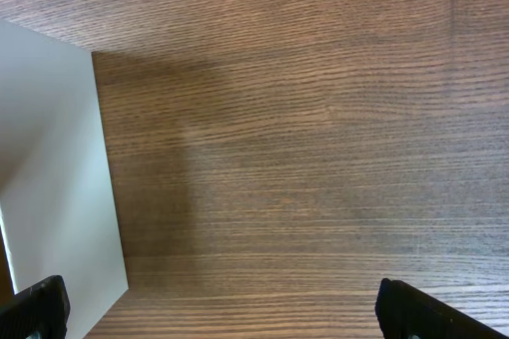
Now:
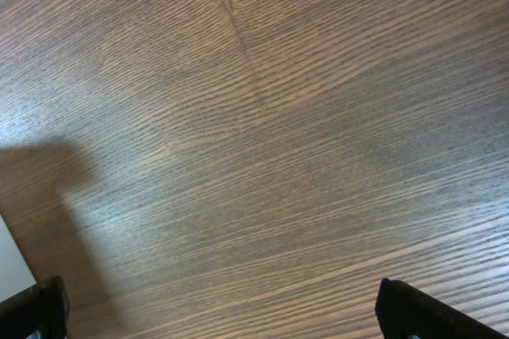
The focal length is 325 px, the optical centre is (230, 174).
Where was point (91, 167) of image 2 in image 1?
[231, 106]
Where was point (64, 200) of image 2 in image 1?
[184, 134]
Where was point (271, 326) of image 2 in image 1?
[363, 326]
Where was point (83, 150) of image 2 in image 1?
[229, 85]
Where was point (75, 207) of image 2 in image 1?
[193, 145]
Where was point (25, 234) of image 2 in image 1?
[122, 158]
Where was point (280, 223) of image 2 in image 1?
[417, 224]
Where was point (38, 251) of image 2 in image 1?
[130, 181]
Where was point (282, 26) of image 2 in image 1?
[503, 22]
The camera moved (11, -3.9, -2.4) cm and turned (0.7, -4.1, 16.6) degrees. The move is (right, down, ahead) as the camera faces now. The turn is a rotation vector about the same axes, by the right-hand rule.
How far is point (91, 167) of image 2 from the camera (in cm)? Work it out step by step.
Match in image 1: (231, 106)
Lens distortion: small
Corrected for the turn = (231, 106) rotated by (-0.7, 4.1, -16.6) degrees = (235, 109)
Parallax in x = 235 - 91 = 144 px
Pixels from centre = 235 - 230 = 5 px
Depth = (focal length * move right - pixels from centre * move ahead) / parallax = (325 * 11 - 5 * (-2.4)) / 144 = (3575 - (-12)) / 144 = 3587 / 144 = 24.9 cm
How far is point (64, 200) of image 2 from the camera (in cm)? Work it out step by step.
Match in image 1: (184, 134)
Lens distortion: small
Corrected for the turn = (184, 134) rotated by (-0.7, 4.1, -16.6) degrees = (198, 150)
Parallax in x = 198 - 64 = 134 px
Pixels from centre = 198 - 230 = -32 px
Depth = (focal length * move right - pixels from centre * move ahead) / parallax = (325 * 11 - (-32) * (-2.4)) / 134 = (3575 - 76.8) / 134 = 3498.2 / 134 = 26.1 cm
